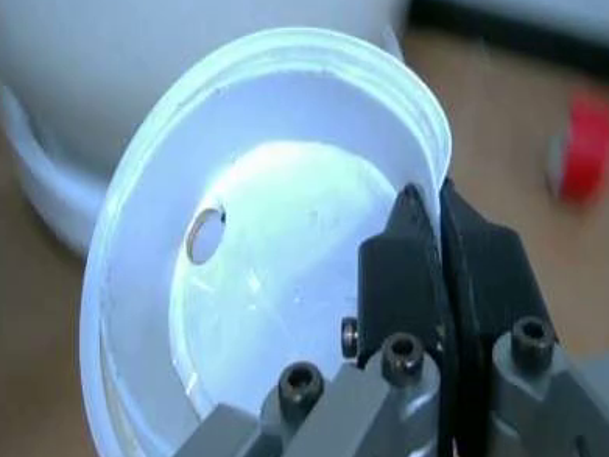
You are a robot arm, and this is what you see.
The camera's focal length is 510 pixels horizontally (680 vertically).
Q: The spot at 468,77 — depth?
[A] 0.720 m
[B] 0.496 m
A: [A] 0.720 m
Q: the spot at 502,88 further than 1.5 m from cam
[A] Yes
[B] No
A: [B] No
Q: Farther one, the spot at 464,47 or the spot at 38,244?
[A] the spot at 38,244
[B] the spot at 464,47
A: [B] the spot at 464,47
Q: For this image, is the spot at 63,226 less than 0.8 m away from the camera?
[A] No
[B] Yes
A: [B] Yes
Q: distance from camera to the spot at 25,175?
[A] 0.122 m
[B] 0.466 m
[C] 0.238 m
[D] 0.062 m
A: [B] 0.466 m
Q: What's the camera's distance to the spot at 123,35?
[A] 0.342 m
[B] 0.224 m
A: [A] 0.342 m
Q: If I drew a straight line from the spot at 123,35 to the spot at 464,47, how long would it be?
[A] 0.278 m
[B] 0.582 m
[C] 1.220 m
A: [B] 0.582 m
